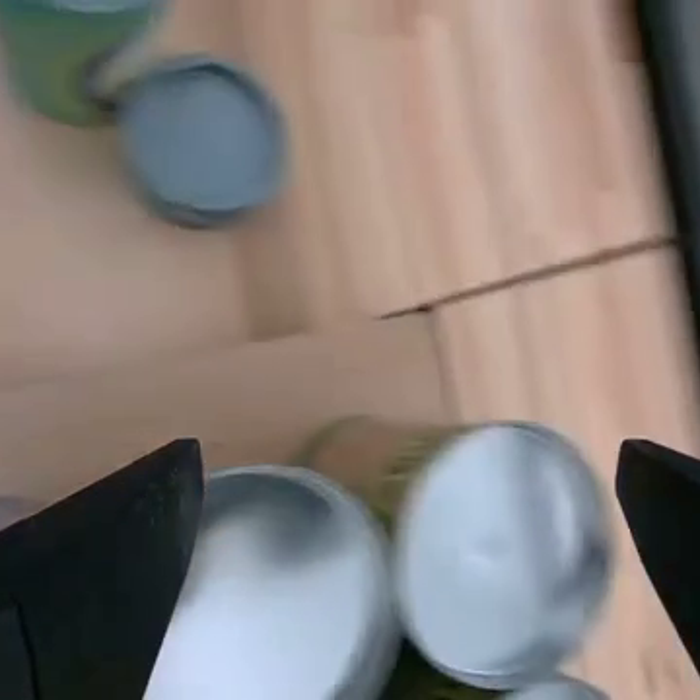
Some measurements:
### From the wrist camera's view, if the gripper slides right, is it moving away from or toward the round grey lid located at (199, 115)?
Away from.

### In a selfie-style mirrored version of this photo, is the round grey lid on the right side?
Yes.

